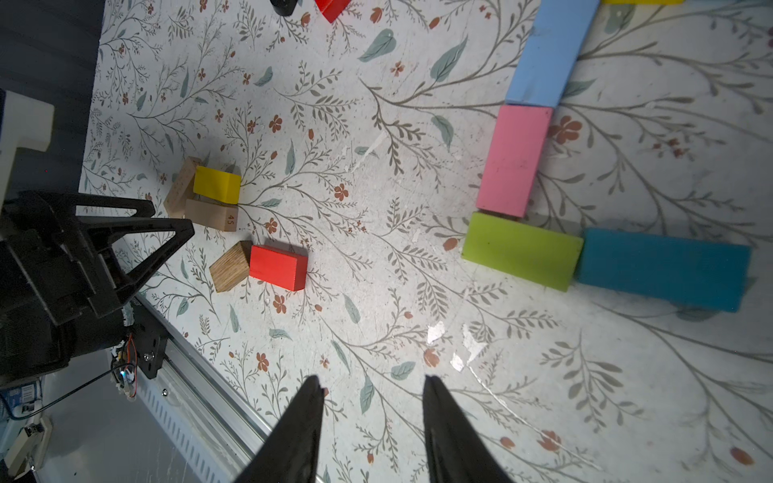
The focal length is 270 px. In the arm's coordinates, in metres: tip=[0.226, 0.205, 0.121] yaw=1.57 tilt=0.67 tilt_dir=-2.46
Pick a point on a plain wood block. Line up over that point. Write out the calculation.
Plain wood block: pixel (521, 121)
Where the gripper would land: (445, 318)
Gap right in the image ≈ 0.049 m
Gap up in the image ≈ 0.118 m
Image right, in the arm's axes = (cos(yaw), sin(yaw)) = (cos(1.57), sin(1.57)) = (0.001, 1.000)
Image up, in the arm's axes = (-sin(yaw), cos(yaw)) = (-1.000, 0.001)
Move = gap right * image right + gap up * image up = 0.049 * (0.001, 1.000) + 0.118 * (-1.000, 0.001) = (-0.118, 0.049) m
New position = tip + move = (0.226, 0.205) + (-0.118, 0.049) = (0.108, 0.254) m
Distance to move = sqrt((-0.118)^2 + 0.049^2) = 0.128 m
Lined up already (within 0.02 m)? 0.128 >= 0.02, so no
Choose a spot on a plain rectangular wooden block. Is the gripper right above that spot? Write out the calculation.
Plain rectangular wooden block: pixel (691, 272)
Where the gripper would land: (445, 318)
Gap right in the image ≈ 0.121 m
Gap up in the image ≈ 0.037 m
Image right, in the arm's axes = (cos(yaw), sin(yaw)) = (cos(1.57), sin(1.57)) = (0.001, 1.000)
Image up, in the arm's axes = (-sin(yaw), cos(yaw)) = (-1.000, 0.001)
Move = gap right * image right + gap up * image up = 0.121 * (0.001, 1.000) + 0.037 * (-1.000, 0.001) = (-0.037, 0.121) m
New position = tip + move = (0.226, 0.205) + (-0.037, 0.121) = (0.189, 0.326) m
Distance to move = sqrt((-0.037)^2 + 0.121^2) = 0.127 m
Lined up (within 0.02 m)? 0.127 >= 0.02, so no
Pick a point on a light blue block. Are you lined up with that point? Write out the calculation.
Light blue block: pixel (565, 17)
Where the gripper would land: (445, 318)
Gap right in the image ≈ 0.071 m
Gap up in the image ≈ 0.168 m
Image right, in the arm's axes = (cos(yaw), sin(yaw)) = (cos(1.57), sin(1.57)) = (0.001, 1.000)
Image up, in the arm's axes = (-sin(yaw), cos(yaw)) = (-1.000, 0.001)
Move = gap right * image right + gap up * image up = 0.071 * (0.001, 1.000) + 0.168 * (-1.000, 0.001) = (-0.168, 0.071) m
New position = tip + move = (0.226, 0.205) + (-0.168, 0.071) = (0.058, 0.276) m
Distance to move = sqrt((-0.168)^2 + 0.071^2) = 0.182 m
Lined up (within 0.02 m)? 0.182 >= 0.02, so no
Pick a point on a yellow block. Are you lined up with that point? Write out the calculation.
Yellow block: pixel (218, 185)
Where the gripper would land: (445, 318)
Gap right in the image ≈ -0.236 m
Gap up in the image ≈ 0.109 m
Image right, in the arm's axes = (cos(yaw), sin(yaw)) = (cos(1.57), sin(1.57)) = (0.001, 1.000)
Image up, in the arm's axes = (-sin(yaw), cos(yaw)) = (-1.000, 0.001)
Move = gap right * image right + gap up * image up = -0.236 * (0.001, 1.000) + 0.109 * (-1.000, 0.001) = (-0.109, -0.236) m
New position = tip + move = (0.226, 0.205) + (-0.109, -0.236) = (0.117, -0.031) m
Distance to move = sqrt((-0.109)^2 + (-0.236)^2) = 0.260 m
Lined up (within 0.02 m)? 0.260 >= 0.02, so no
